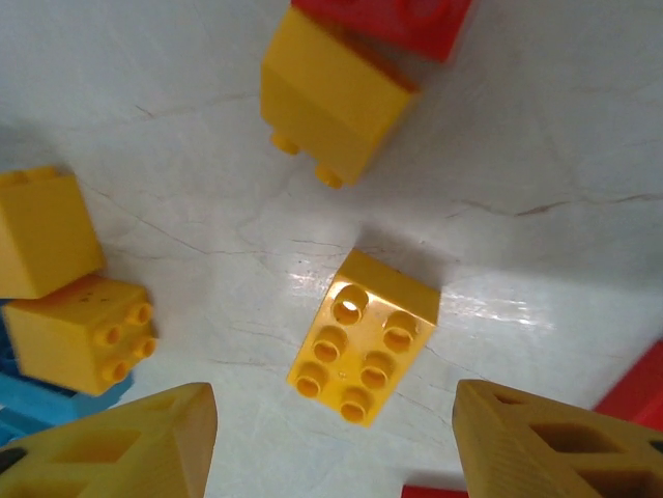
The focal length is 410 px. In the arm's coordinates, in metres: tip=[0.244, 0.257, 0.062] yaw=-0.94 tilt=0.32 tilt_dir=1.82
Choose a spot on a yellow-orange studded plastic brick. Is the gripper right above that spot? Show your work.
Yellow-orange studded plastic brick: at (376, 319)
Where the gripper would land: (363, 335)
Gap right in the image ≈ 0.004 m
Gap up in the image ≈ 0.007 m
Image right, in the arm's axes = (cos(yaw), sin(yaw)) = (cos(-0.94), sin(-0.94)) = (0.590, -0.808)
Image up, in the arm's axes = (-sin(yaw), cos(yaw)) = (0.808, 0.590)
Move = gap right × image right + gap up × image up = 0.004 × (0.590, -0.808) + 0.007 × (0.808, 0.590) = (0.008, 0.001) m
New position = tip + move = (0.244, 0.257) + (0.008, 0.001) = (0.252, 0.258) m
Length of the move = √(0.008² + 0.001²) = 0.008 m
Lined up (within 0.02 m)? 0.008 < 0.02, so yes
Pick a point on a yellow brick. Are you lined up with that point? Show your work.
Yellow brick: at (79, 337)
Where the gripper would land: (363, 335)
Gap right in the image ≈ -0.100 m
Gap up in the image ≈ -0.010 m
Image right, in the arm's axes = (cos(yaw), sin(yaw)) = (cos(-0.94), sin(-0.94)) = (0.590, -0.808)
Image up, in the arm's axes = (-sin(yaw), cos(yaw)) = (0.808, 0.590)
Move = gap right × image right + gap up × image up = -0.100 × (0.590, -0.808) + (-0.010) × (0.808, 0.590) = (-0.067, 0.075) m
New position = tip + move = (0.244, 0.257) + (-0.067, 0.075) = (0.177, 0.332) m
Length of the move = √((-0.067)² + 0.075²) = 0.101 m
Lined up (within 0.02 m)? 0.101 ≥ 0.02, so no
